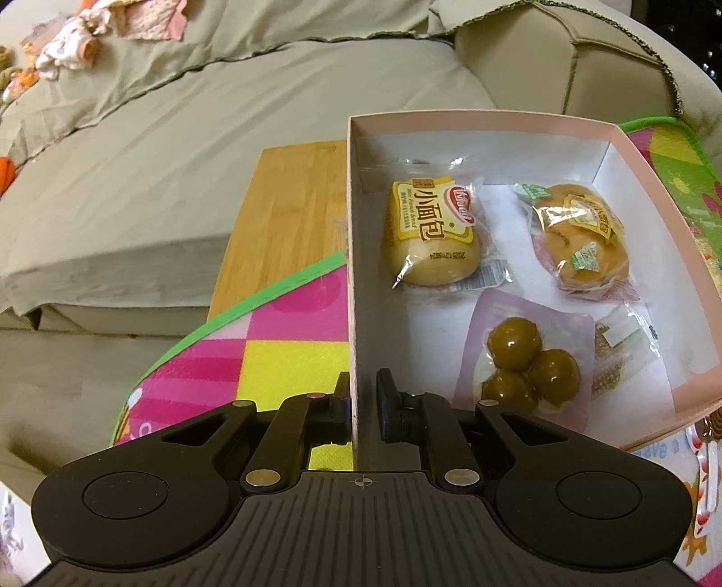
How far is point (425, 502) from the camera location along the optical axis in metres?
0.048

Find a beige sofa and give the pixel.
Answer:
[181,136]

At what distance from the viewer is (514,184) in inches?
5.95

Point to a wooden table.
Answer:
(289, 212)

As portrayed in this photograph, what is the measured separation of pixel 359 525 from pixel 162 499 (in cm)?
3.4

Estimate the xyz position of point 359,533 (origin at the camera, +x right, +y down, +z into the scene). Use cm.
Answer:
(-0.1, 3.4, 4.1)

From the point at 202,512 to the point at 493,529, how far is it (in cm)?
4.6

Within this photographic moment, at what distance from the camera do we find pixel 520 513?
43mm

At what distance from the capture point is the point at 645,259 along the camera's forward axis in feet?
0.376

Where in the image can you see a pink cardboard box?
[654, 212]

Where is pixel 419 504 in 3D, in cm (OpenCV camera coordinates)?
(0.9, 3.3, 4.7)

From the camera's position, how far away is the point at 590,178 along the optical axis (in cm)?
14.4

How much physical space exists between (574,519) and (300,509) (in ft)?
0.150

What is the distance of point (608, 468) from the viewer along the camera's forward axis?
0.050 meters

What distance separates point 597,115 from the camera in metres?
0.146

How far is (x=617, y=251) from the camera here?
11.7 centimetres

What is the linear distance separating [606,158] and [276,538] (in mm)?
196
